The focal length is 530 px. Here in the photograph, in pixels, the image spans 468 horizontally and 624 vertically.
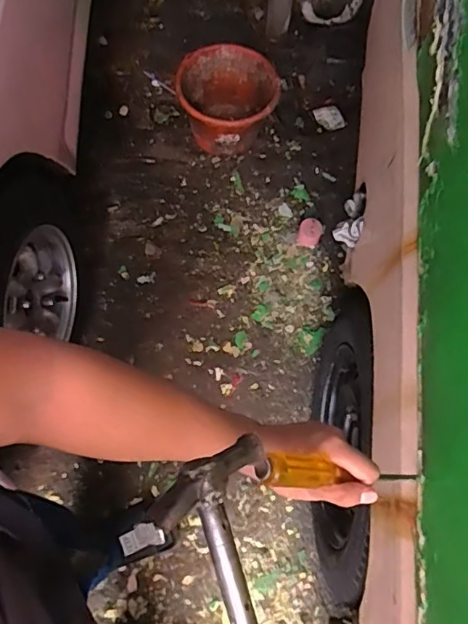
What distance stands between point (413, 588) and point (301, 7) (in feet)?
5.21

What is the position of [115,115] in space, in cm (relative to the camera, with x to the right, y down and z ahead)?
(-34.3, -57.2, 152.4)

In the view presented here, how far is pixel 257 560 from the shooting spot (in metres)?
1.21

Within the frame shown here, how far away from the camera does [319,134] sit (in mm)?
1557

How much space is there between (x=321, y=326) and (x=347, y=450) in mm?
915

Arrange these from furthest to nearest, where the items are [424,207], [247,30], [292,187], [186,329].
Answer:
[247,30] → [292,187] → [186,329] → [424,207]

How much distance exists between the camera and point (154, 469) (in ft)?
4.15

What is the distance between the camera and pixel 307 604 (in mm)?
1196

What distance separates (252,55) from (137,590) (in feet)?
4.46

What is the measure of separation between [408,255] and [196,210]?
2.943 feet

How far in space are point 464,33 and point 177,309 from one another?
960 mm

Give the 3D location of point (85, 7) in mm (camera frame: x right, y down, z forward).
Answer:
(-322, -662, 1137)

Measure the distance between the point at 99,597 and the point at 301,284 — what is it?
0.89 metres

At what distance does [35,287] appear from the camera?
1.08 metres

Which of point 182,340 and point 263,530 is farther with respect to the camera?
point 182,340

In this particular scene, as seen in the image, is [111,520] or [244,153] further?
[244,153]

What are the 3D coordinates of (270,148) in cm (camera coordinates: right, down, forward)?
(10.6, -47.9, 155.2)

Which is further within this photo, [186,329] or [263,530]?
[186,329]

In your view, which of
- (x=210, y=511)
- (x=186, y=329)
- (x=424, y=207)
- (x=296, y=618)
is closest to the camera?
(x=210, y=511)

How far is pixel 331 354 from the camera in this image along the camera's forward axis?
45.78 inches

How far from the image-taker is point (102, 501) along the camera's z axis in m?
1.24

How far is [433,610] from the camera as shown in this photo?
0.51m

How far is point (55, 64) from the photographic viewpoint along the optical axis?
1036 millimetres
